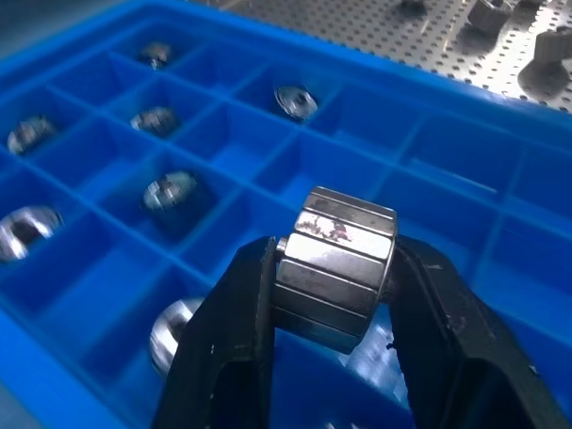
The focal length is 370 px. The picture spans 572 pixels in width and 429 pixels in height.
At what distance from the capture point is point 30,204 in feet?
0.69

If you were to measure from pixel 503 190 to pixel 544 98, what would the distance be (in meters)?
0.15

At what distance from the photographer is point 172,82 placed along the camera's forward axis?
254 millimetres

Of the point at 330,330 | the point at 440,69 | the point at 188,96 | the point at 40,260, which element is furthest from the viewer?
the point at 440,69

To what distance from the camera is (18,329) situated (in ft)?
0.41

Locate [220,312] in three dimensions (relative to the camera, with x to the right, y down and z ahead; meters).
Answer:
(-0.012, 0.018, 0.067)

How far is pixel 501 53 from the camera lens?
35.0cm

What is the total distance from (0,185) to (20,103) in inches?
2.69

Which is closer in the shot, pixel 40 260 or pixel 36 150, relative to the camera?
pixel 40 260

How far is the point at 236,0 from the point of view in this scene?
17.32 inches

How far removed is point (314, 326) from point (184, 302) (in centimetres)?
8.9

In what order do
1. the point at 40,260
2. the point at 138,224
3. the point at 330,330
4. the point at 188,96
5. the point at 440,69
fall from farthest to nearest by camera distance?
the point at 440,69, the point at 188,96, the point at 138,224, the point at 40,260, the point at 330,330

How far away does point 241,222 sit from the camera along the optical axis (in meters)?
0.20

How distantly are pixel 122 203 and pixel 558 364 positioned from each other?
0.22 meters

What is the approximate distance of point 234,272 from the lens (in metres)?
0.07

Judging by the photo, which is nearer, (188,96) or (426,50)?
(188,96)

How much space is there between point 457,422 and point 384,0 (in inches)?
18.83

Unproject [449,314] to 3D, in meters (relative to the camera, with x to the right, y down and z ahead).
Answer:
(0.028, 0.017, 0.063)

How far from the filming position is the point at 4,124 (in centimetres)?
23.2

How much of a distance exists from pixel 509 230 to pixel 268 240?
0.478 feet

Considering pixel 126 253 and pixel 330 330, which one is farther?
pixel 126 253

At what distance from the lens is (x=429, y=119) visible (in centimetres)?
22.0

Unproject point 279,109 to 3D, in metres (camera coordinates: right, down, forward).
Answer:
(-0.004, -0.069, 0.243)
